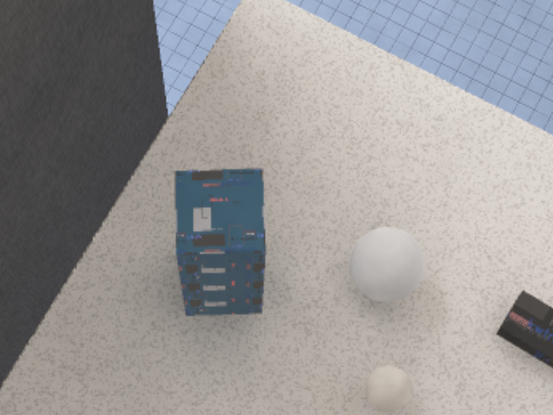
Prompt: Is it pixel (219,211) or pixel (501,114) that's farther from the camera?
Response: Pixel (501,114).

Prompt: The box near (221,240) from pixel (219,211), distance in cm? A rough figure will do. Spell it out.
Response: Two centimetres.

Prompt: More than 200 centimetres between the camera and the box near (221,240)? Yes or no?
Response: No.

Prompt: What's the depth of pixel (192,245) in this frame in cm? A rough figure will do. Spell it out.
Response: One hundred four centimetres.

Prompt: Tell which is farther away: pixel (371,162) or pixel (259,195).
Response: Pixel (371,162).

